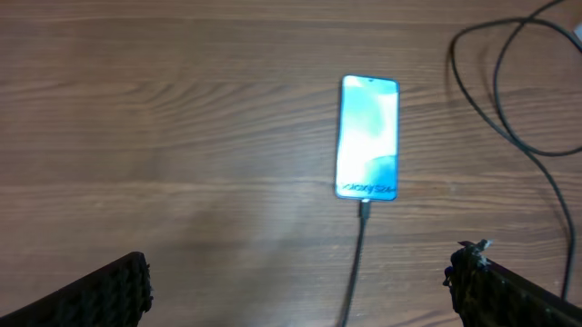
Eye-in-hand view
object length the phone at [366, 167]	156mm
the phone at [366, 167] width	75mm
